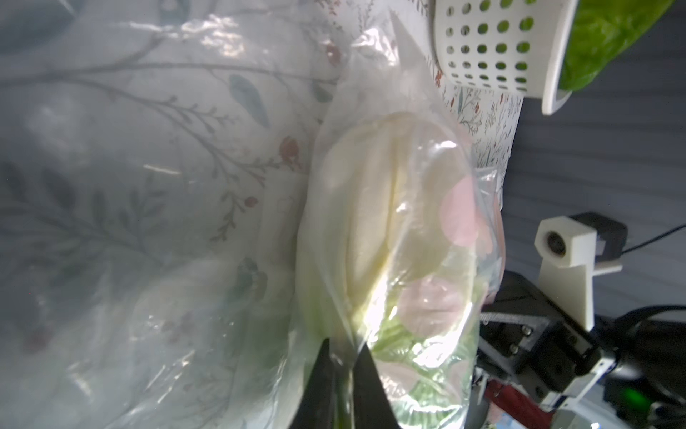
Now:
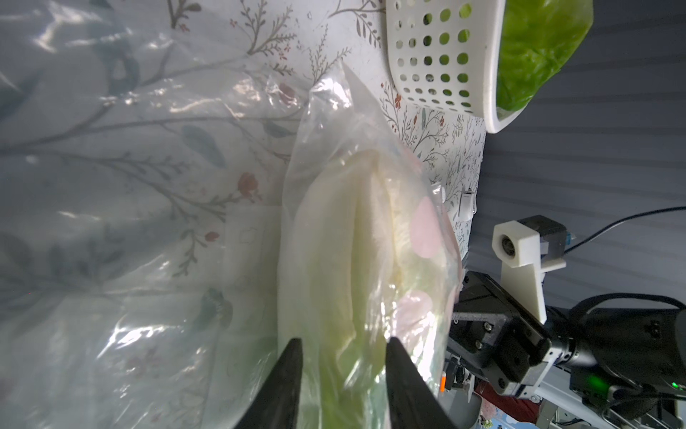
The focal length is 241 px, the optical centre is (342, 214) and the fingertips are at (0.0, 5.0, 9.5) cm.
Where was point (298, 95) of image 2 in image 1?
[344, 57]
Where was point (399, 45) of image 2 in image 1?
[450, 12]
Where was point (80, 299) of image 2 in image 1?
[120, 252]
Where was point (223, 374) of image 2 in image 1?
[252, 348]
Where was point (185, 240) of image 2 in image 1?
[225, 203]
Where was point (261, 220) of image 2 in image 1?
[298, 189]
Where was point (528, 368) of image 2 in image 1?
[573, 378]
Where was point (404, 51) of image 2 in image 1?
[455, 19]
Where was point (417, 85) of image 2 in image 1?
[465, 59]
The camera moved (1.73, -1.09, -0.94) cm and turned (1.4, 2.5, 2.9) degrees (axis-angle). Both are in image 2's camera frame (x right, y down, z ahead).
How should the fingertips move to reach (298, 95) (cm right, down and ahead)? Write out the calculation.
Match in image 1: (344, 57)
Lens distortion: small
Corrected for the turn = (344, 57) rotated by (-1.4, -2.5, -2.9) degrees = (326, 65)
Parallax in y = 65 - 95 = -30 px
Pixels from centre = 65 - 214 = -149 px
Depth = (focal length · move down - pixels from centre · move ahead) / parallax = (241 · (-1.09) - (-149) · (-0.94)) / (-30) = (-262.69 - 140.06) / (-30) = -402.75 / (-30) = 13.4 cm
Right of the camera ≈ -2.4 cm
Down from the camera ≈ -6.2 cm
From the fingertips = (right, down, depth) - fingertips = (-2.4, -6.2, 13.4) - (0.0, 5.0, 9.5) = (-2.4, -11.2, 3.9) cm
Between the fingers? no
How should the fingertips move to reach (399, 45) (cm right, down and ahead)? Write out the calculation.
Match in image 1: (450, 12)
Lens distortion: small
Corrected for the turn = (450, 12) rotated by (-1.4, -2.5, -2.9) degrees = (426, 20)
Parallax in x = 426 - 399 = 27 px
Pixels from centre = 426 - 342 = 84 px
Depth = (focal length · move right - pixels from centre · move ahead) / parallax = (241 · 1.73 - 84 · (-0.94)) / 27 = (416.93 - (-78.96)) / 27 = 495.89 / 27 = 18.4 cm
Right of the camera ≈ 4.3 cm
Down from the camera ≈ -12.1 cm
From the fingertips = (right, down, depth) - fingertips = (4.3, -12.1, 18.4) - (0.0, 5.0, 9.5) = (4.3, -17.1, 8.9) cm
Between the fingers? no
